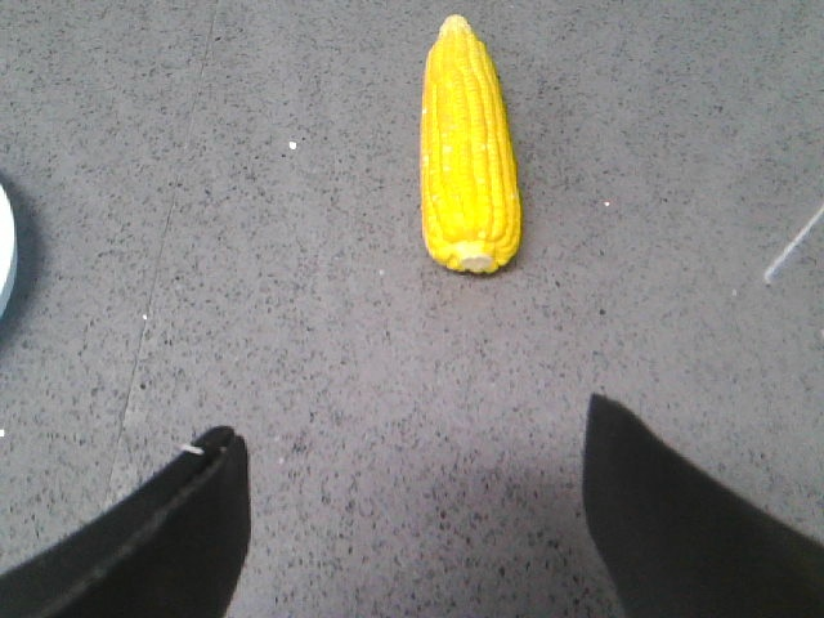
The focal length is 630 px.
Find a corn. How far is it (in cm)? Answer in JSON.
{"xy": [470, 209], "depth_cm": 31.2}
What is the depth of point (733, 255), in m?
0.35
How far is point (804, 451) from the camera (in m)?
0.30
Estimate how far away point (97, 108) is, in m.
0.40
